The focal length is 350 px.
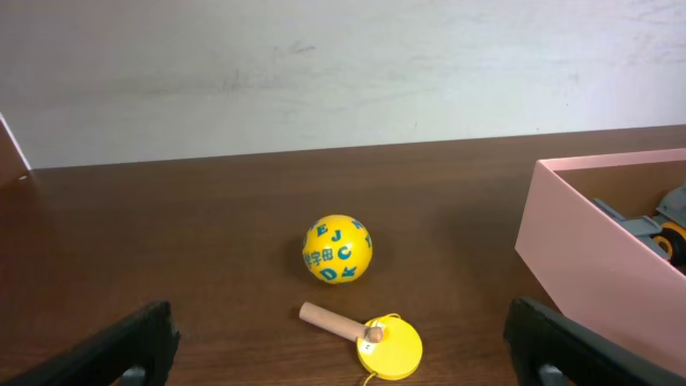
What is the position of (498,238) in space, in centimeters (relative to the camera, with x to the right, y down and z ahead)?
(17.1, 5.0, 38.3)

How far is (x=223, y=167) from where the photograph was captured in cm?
58.1

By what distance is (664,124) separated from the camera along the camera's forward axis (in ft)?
2.10

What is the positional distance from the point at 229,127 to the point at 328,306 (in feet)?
1.34

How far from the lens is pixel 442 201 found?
1.501ft

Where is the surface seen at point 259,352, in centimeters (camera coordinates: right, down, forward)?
(-6.7, 12.6, 27.6)

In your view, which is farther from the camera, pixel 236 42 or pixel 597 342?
pixel 236 42

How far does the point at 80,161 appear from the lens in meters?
0.62

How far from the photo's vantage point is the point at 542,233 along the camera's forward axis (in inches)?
12.32

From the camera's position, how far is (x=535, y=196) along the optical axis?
319 mm

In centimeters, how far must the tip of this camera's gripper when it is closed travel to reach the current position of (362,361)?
18.4

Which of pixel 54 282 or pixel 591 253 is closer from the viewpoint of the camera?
pixel 591 253

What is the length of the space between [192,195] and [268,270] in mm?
220

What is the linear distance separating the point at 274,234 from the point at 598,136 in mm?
591

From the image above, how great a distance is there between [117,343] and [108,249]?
1.329ft

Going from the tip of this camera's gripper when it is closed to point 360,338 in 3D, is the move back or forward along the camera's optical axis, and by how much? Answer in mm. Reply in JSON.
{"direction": "forward", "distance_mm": 174}

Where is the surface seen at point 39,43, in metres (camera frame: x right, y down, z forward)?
(-0.467, -0.231, 0.529)

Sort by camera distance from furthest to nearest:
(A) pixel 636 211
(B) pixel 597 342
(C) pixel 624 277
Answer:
1. (A) pixel 636 211
2. (C) pixel 624 277
3. (B) pixel 597 342

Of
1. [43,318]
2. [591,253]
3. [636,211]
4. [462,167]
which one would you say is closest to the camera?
[591,253]

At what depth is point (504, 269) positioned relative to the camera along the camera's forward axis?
342 mm

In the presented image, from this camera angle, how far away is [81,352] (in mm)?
65

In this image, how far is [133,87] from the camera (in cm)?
56.5

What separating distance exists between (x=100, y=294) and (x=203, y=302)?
0.367 feet

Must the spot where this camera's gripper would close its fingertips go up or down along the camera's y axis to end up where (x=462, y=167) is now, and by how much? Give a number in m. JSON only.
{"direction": "up", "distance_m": 0.073}

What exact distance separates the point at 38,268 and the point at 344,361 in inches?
14.20

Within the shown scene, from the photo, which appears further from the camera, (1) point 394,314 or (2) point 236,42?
(2) point 236,42

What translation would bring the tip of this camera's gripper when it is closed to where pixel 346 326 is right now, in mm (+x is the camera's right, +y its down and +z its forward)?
(3, 72, 182)
